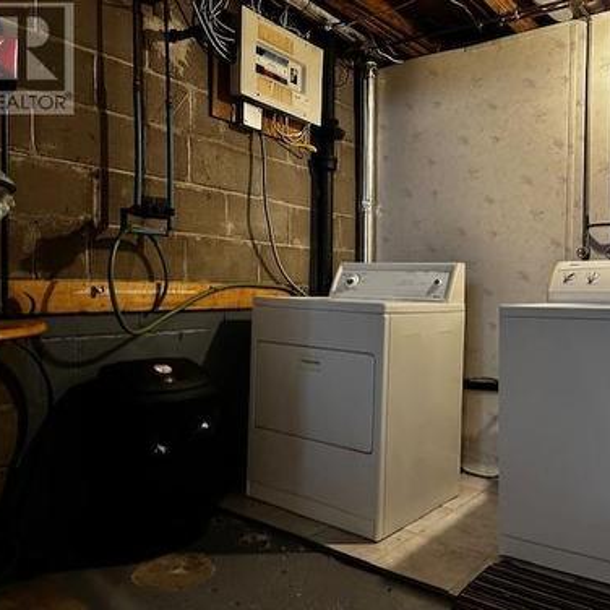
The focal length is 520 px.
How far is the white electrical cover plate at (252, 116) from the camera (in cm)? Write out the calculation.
Opposite edges: (250, 103), (250, 129)
True size ≈ 11.8 cm
Size in pixels = 129 - 103 = 26 px
Distance from the camera = focal length × true size / size in pixels = 520 × 11.8 / 26 = 236.0 cm
